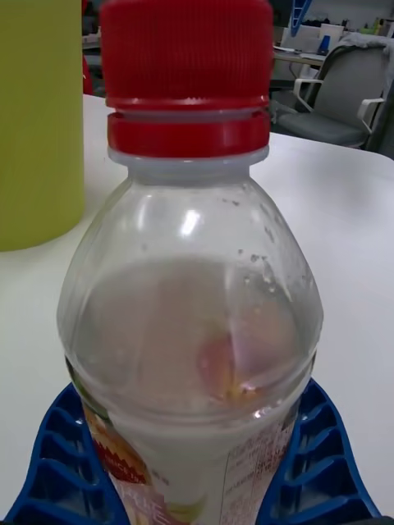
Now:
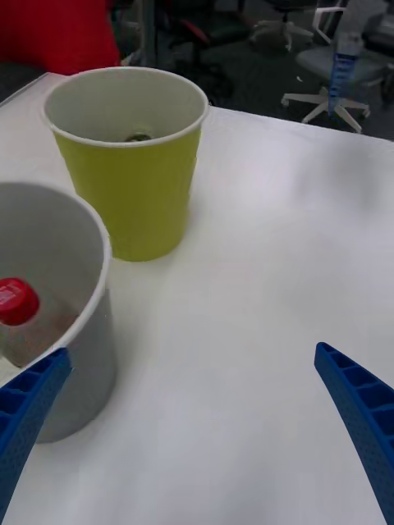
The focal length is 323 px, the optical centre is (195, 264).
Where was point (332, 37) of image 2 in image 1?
[313, 106]
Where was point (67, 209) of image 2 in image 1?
out of view
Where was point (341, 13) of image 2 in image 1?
[320, 85]
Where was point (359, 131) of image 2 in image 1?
hidden
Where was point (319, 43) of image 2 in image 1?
[300, 111]
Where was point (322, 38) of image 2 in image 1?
[304, 106]
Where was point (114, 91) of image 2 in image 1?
out of view
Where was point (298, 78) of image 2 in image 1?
hidden
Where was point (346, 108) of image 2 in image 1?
hidden
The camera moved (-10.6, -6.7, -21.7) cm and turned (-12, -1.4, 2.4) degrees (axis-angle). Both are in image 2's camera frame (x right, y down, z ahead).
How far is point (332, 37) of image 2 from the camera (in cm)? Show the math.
In image 1: (313, 106)
Lens distortion: small
With the camera's turn undone = (313, 106) rotated by (12, 1.4, -2.4) degrees = (330, 3)
Shift in y = 3 - 37 = -34 px
Pixels from centre = 3 - 264 = -261 px
Depth = (focal length * move down - pixels from centre * move ahead) / shift = (323 * (-6.7) - (-261) * (-21.7)) / (-34) = (-2164.1 - 5663.7) / (-34) = -7827.8 / (-34) = 230.2 cm
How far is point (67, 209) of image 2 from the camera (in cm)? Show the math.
In image 1: out of view, so can't triangulate
Depth ≈ 29.7 cm
